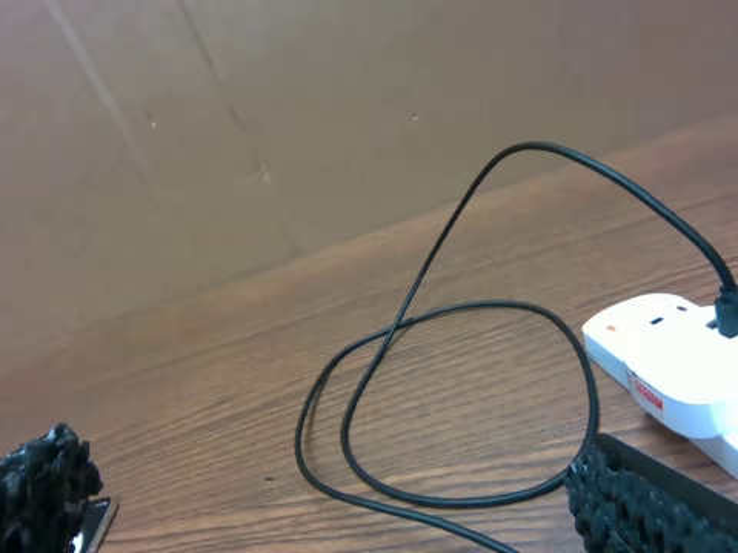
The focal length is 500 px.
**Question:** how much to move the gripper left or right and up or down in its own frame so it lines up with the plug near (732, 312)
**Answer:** Move 174 mm to the right and 35 mm down.

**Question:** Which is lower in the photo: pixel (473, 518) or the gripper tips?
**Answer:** Pixel (473, 518) is lower in the photo.

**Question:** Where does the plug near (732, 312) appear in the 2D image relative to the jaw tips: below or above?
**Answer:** The plug near (732, 312) appears above the jaw tips in the 2D image.

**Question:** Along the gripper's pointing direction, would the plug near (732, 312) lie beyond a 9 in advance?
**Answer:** nope

